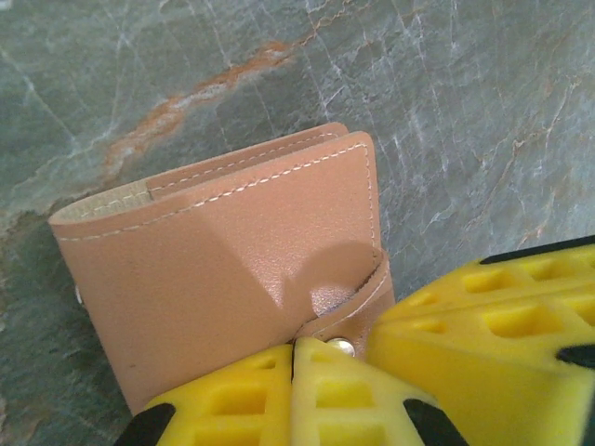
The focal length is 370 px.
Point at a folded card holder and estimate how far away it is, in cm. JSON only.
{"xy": [223, 260], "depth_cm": 7.1}
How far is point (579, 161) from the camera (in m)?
0.271
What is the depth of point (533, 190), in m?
0.221
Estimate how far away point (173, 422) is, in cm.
5.7
